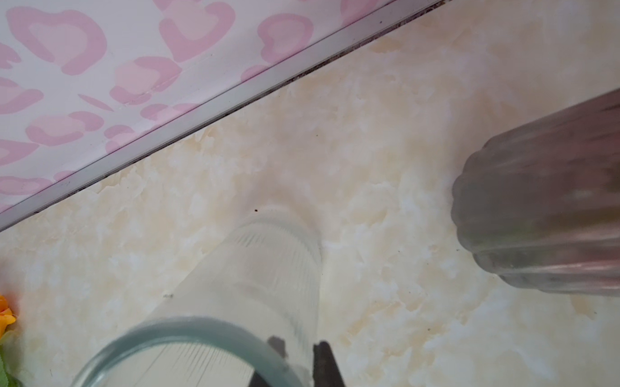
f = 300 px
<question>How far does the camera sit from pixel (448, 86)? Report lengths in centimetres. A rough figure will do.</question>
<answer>26 cm.</answer>
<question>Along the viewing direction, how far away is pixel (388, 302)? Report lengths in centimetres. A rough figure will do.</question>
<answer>26 cm.</answer>
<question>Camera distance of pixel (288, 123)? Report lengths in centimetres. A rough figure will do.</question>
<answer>29 cm.</answer>
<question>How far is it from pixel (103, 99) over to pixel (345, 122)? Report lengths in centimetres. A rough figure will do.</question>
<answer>24 cm.</answer>
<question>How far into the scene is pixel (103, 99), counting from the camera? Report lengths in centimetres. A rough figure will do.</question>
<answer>28 cm.</answer>
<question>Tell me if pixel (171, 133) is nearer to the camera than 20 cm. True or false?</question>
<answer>False.</answer>
